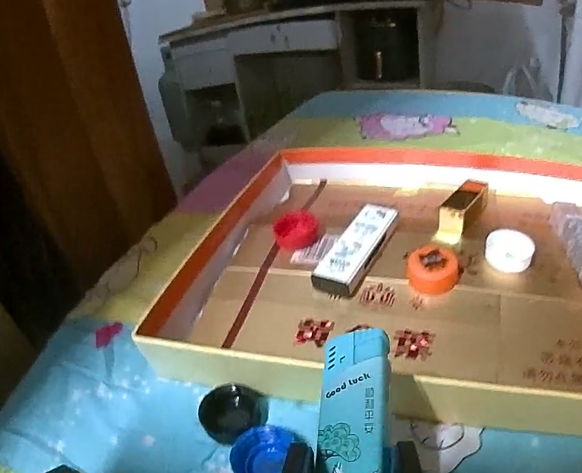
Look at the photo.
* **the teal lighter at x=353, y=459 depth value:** 0.11 m
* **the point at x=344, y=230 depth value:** 0.30 m
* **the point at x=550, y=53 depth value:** 1.70 m
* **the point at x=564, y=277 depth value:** 0.23 m
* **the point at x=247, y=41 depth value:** 1.78 m
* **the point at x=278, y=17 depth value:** 1.68 m
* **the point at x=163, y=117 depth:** 2.81 m
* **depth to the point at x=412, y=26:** 1.60 m
